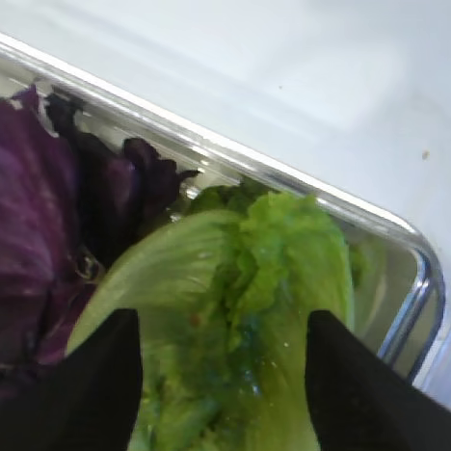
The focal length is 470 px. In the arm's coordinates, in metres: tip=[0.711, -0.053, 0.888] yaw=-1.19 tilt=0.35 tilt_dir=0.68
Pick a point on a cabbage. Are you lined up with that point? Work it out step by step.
Cabbage: pixel (16, 202)
Spot straight below the gripper: (230, 324)
Offset right in the picture ≈ -0.061 m
Offset up in the picture ≈ 0.035 m
Picture right, in the arm's axes = (cos(yaw), sin(yaw)) = (cos(-1.19), sin(-1.19)) = (0.372, -0.928)
Picture up, in the arm's axes = (-sin(yaw), cos(yaw)) = (0.928, 0.372)
Move = offset right · picture right + offset up · picture up = -0.061 · (0.372, -0.928) + 0.035 · (0.928, 0.372) = (0.010, 0.070) m
New position = tip + move = (0.711, -0.053) + (0.010, 0.070) = (0.721, 0.017) m
Length of the move = √(0.010² + 0.070²) = 0.071 m
Lined up (within 0.02 m)? 0.071 ≥ 0.02, so no
